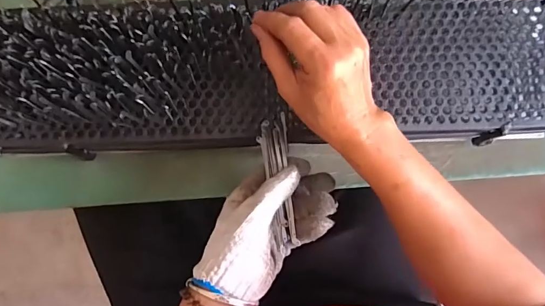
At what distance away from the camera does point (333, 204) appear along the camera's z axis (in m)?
0.34

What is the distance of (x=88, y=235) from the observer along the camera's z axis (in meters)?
0.52

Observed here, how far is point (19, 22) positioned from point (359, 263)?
1.396ft

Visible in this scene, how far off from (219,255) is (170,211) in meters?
0.25

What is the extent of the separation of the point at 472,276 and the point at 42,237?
43.65 inches

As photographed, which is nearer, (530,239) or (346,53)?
(346,53)

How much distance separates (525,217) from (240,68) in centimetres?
102.4

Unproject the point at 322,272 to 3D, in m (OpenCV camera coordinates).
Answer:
(0.058, 0.138, 0.448)

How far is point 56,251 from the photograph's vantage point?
1074mm

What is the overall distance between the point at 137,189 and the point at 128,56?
0.584 feet

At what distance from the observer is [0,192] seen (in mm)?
472

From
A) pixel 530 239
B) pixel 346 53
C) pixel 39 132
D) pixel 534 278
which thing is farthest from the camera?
pixel 530 239

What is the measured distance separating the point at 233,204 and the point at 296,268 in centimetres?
15.1

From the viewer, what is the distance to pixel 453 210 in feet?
1.05

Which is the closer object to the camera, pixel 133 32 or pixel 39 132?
pixel 133 32

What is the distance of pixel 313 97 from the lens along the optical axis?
0.960ft

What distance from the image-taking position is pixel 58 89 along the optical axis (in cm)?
35.3

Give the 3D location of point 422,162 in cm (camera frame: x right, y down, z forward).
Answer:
(12.6, 0.8, 32.8)

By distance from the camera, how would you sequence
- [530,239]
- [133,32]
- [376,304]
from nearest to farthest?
[133,32] → [376,304] → [530,239]

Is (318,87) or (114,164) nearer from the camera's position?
(318,87)

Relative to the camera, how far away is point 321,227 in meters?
0.33

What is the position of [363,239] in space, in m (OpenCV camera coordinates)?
(0.105, 0.101, 0.449)

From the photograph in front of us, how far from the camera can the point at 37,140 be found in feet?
1.29
